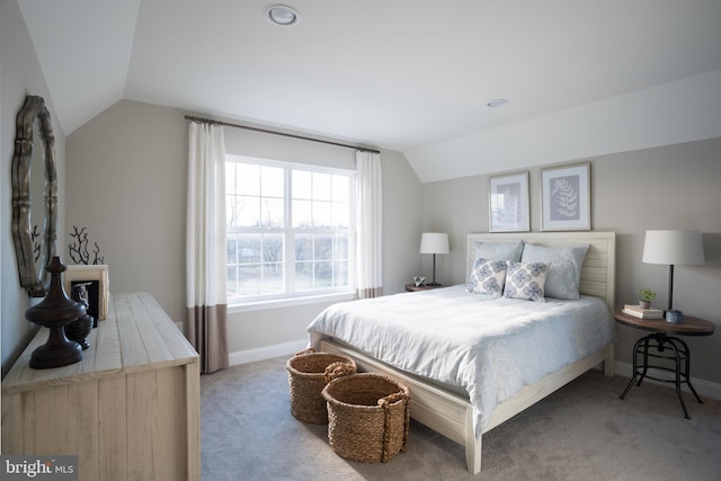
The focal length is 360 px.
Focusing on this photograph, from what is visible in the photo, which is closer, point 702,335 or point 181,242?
point 702,335

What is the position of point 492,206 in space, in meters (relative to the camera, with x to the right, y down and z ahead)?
(1.62, -0.41, 4.35)

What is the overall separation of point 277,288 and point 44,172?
2482mm

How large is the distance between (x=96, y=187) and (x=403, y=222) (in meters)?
3.48

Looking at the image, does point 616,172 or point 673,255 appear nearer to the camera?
point 673,255

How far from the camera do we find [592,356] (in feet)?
10.1

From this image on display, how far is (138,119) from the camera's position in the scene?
309 centimetres

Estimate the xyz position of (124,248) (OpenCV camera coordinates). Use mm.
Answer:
(-2021, 68, 3045)

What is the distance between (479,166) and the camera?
441 centimetres

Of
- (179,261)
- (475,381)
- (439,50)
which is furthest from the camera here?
(179,261)

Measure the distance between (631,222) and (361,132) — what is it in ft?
9.25

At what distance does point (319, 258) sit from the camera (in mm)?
4289

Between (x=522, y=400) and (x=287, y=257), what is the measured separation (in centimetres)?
269

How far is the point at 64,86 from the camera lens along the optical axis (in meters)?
2.00

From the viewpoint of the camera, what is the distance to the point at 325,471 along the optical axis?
196 cm

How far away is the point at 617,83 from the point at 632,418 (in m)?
2.46

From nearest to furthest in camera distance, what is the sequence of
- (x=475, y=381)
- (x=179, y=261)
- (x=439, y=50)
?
1. (x=475, y=381)
2. (x=439, y=50)
3. (x=179, y=261)

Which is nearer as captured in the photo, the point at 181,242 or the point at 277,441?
the point at 277,441

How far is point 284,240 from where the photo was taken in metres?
4.01

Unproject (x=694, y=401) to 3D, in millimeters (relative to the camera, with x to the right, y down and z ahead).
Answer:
(2622, 1265, 2791)

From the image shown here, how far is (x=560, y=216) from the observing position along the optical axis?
375 cm

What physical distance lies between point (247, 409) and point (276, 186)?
2.27 metres

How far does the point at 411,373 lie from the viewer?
7.57ft
